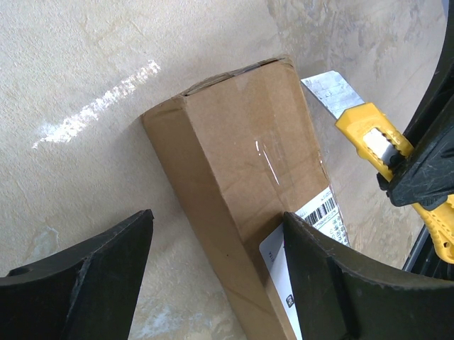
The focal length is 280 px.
Operator: Plotting raw top-origin pixel (x, y) centers on a standard y-up chart, which point sits nearer the chart's bottom, the yellow utility knife located at <377, 141> or the white label located at <320, 212>?
(a) the white label
(b) the yellow utility knife
Robot: b
Operator: If the gripper swept sideways toward the white label located at <320, 212>, which of its sides, left or right, would the gripper reach last, as seen from the camera?
(a) left
(b) right
Robot: b
